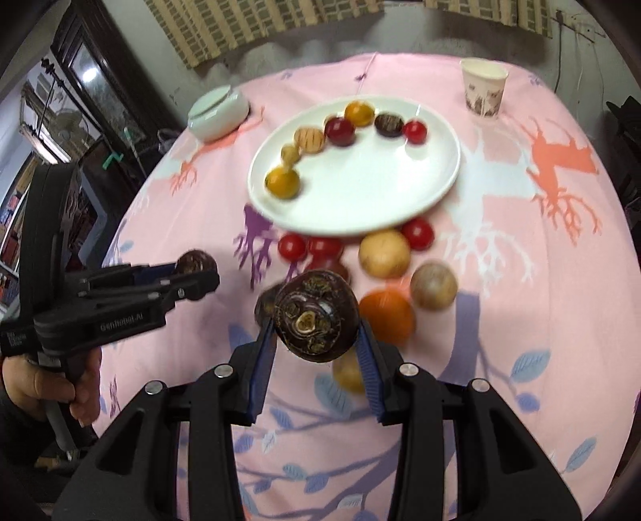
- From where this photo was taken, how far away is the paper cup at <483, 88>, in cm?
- 20.9 centimeters.
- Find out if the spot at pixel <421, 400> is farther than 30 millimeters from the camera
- Yes.
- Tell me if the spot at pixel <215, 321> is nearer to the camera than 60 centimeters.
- Yes.
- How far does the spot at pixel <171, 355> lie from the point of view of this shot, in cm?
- 24.8 centimeters.
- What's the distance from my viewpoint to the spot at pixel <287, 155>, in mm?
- 298 millimeters.
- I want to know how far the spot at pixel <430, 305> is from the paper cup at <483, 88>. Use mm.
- 297 millimeters.
